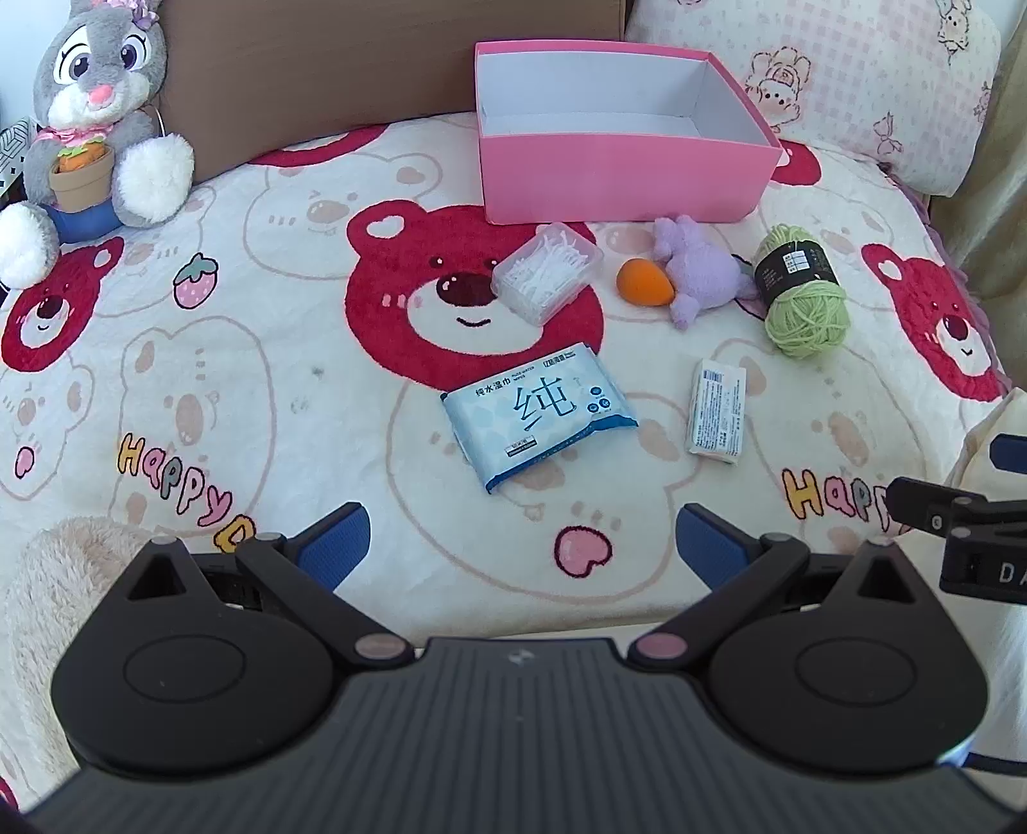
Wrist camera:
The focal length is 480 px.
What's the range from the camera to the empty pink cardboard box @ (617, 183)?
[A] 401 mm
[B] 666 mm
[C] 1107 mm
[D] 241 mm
[A] 401 mm
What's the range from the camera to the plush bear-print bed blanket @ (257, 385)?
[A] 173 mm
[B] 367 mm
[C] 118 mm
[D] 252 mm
[B] 367 mm
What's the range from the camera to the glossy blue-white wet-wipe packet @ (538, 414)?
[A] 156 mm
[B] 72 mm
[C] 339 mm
[C] 339 mm
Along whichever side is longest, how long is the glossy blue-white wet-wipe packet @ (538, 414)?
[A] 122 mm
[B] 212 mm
[A] 122 mm
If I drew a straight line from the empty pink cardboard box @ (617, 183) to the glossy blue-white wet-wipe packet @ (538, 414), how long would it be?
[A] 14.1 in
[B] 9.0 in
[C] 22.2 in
[B] 9.0 in
